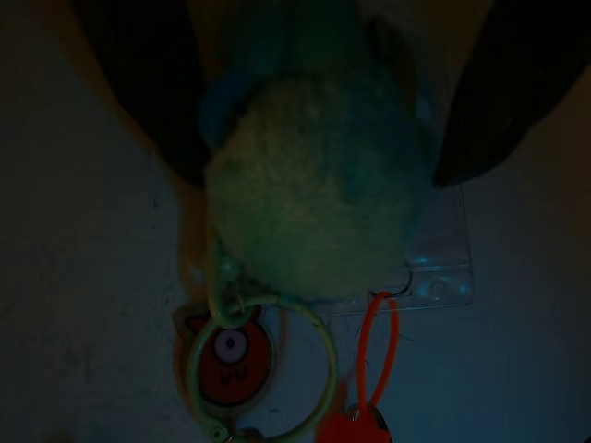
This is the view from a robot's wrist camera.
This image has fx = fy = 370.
more distant: point x=255, y=133 or point x=223, y=303	point x=223, y=303
more distant: point x=145, y=340 or point x=310, y=179	point x=145, y=340
more distant: point x=275, y=141 or point x=154, y=192	point x=154, y=192
point x=145, y=340 ↔ point x=154, y=192 distance	40 millimeters
